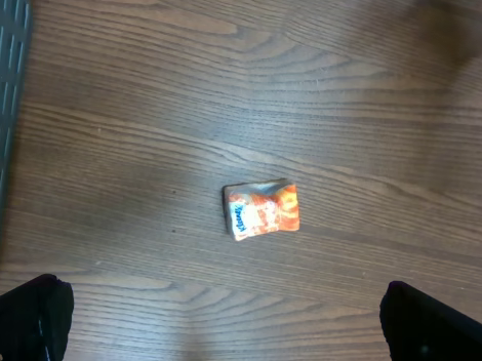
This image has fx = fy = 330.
Prompt: Please report the distance between the lens and the small orange packet. Reply in plain English.
Response: Looks like 34.1 cm.

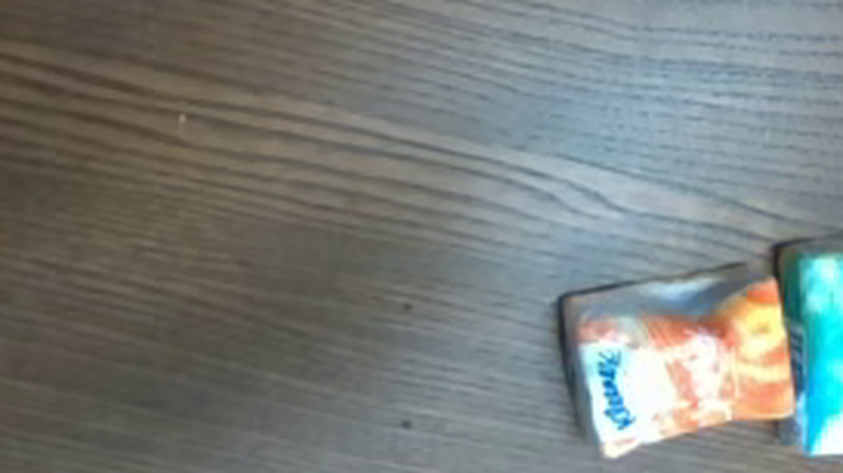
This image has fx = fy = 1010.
Prompt: Please report the distance between the lens and the small orange packet. Reply in plain English.
Response: Looks like 34.1 cm.

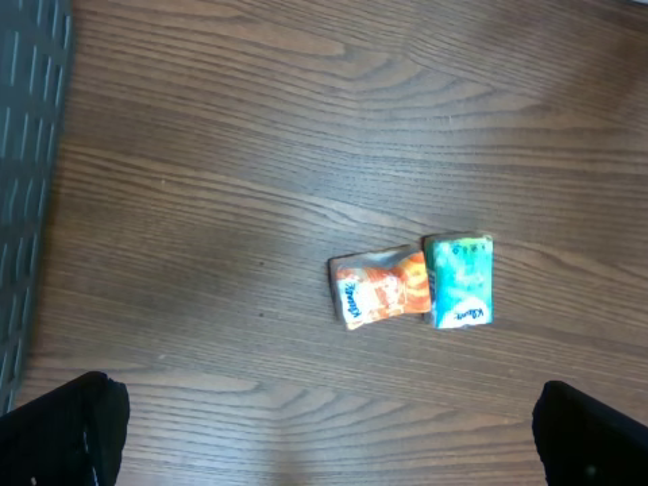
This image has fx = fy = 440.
Prompt: Please report the distance between the lens and the green packet. Reply in plain English.
Response: Looks like 34.9 cm.

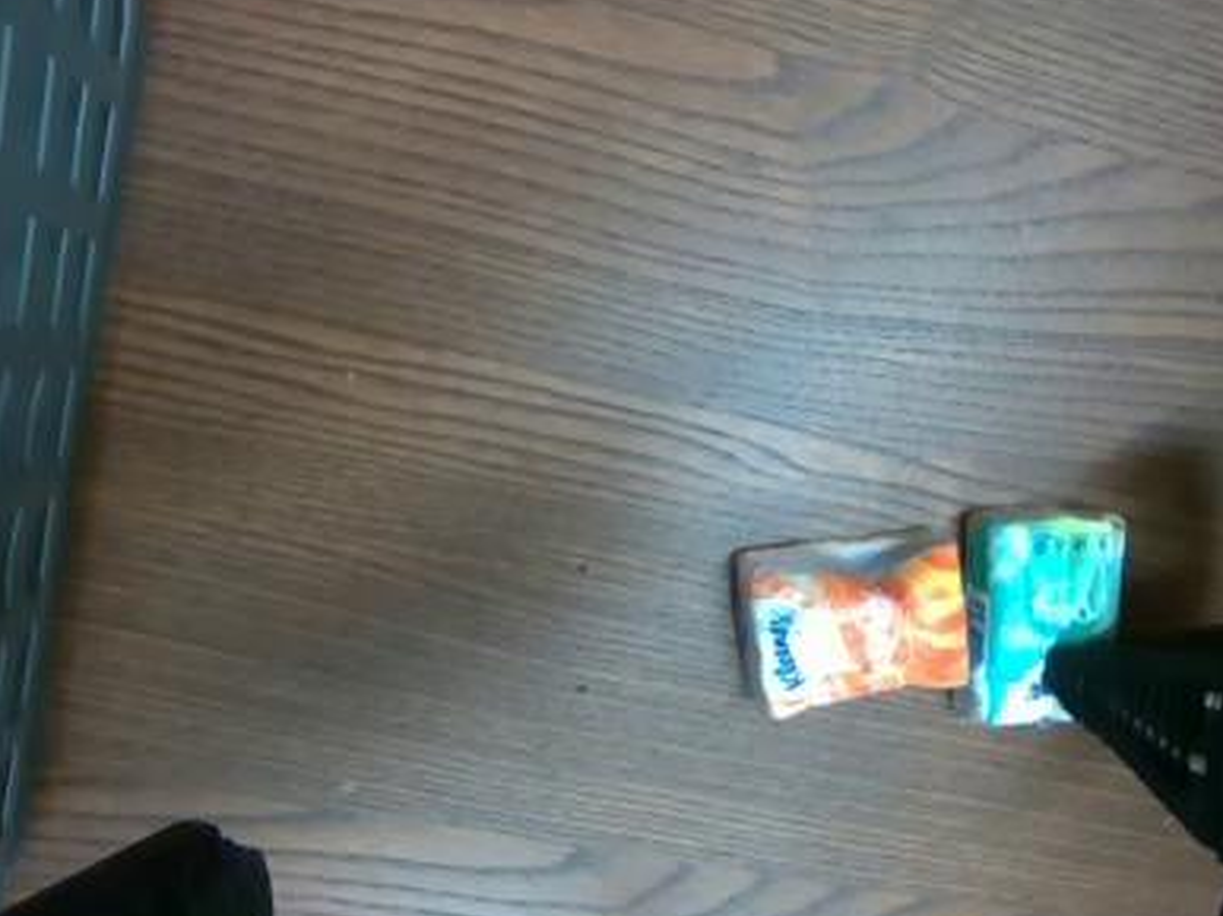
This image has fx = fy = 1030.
Prompt: Please report the distance between the lens and the green packet at pixel x=1040, y=556. Reply in plain English.
Response: Looks like 34.9 cm.

